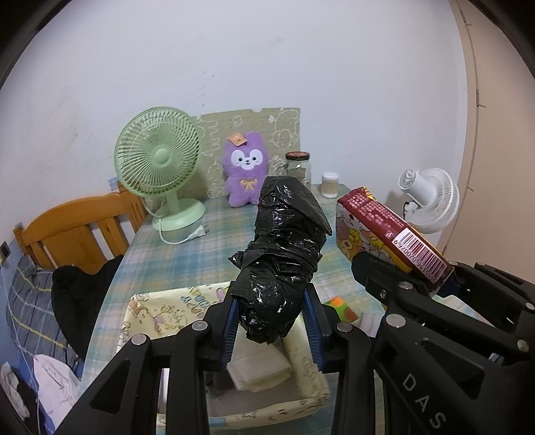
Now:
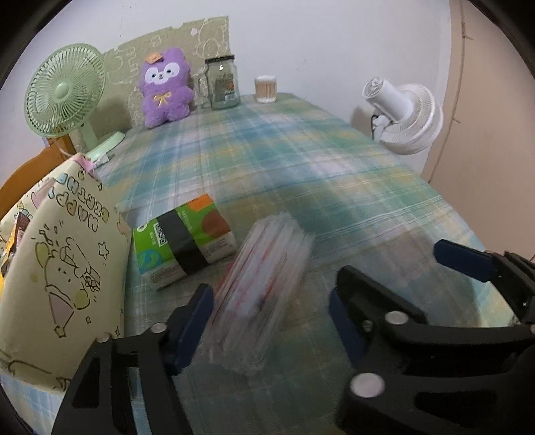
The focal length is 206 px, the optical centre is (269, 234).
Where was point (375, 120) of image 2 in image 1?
[406, 207]
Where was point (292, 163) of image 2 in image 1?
hidden
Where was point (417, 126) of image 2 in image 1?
[439, 210]
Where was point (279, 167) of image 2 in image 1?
hidden
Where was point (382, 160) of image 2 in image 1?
hidden
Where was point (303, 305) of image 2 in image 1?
hidden
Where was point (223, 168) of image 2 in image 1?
[329, 271]
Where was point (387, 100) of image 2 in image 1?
[417, 191]
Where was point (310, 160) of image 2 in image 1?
hidden
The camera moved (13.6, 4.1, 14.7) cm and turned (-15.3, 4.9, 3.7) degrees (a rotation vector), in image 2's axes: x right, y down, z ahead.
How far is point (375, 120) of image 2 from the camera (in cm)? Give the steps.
Same point in image 1: (406, 207)
Lens distortion: too large to triangulate
Depth by eye ≈ 53.2 cm
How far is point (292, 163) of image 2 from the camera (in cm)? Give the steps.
Same point in image 1: hidden, so can't triangulate
Depth by eye ≈ 23.4 cm
